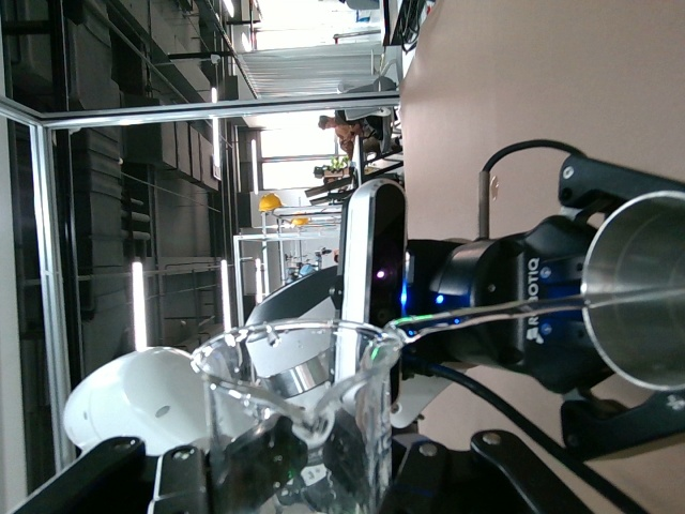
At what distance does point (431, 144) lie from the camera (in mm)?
933

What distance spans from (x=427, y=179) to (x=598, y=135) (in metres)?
0.654

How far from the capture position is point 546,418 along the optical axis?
475 millimetres

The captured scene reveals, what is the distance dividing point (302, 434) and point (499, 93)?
575mm

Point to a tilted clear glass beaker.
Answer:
[305, 402]

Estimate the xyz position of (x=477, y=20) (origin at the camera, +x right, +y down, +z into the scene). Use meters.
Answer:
(0.200, -0.358, 0.618)

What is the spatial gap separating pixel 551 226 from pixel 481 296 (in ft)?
0.139

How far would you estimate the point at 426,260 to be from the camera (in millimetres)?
209

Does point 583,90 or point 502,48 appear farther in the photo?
point 502,48

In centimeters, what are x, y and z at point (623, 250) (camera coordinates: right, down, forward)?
(9.9, -0.3, 14.6)

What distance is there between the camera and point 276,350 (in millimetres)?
124

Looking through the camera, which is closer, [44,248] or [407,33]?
[407,33]

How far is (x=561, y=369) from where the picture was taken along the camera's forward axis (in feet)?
0.551

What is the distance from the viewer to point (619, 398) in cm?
28.4

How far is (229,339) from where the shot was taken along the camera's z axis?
0.399 ft

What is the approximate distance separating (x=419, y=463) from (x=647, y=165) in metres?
0.310

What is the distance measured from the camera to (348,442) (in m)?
0.101

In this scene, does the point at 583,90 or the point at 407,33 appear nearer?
the point at 583,90
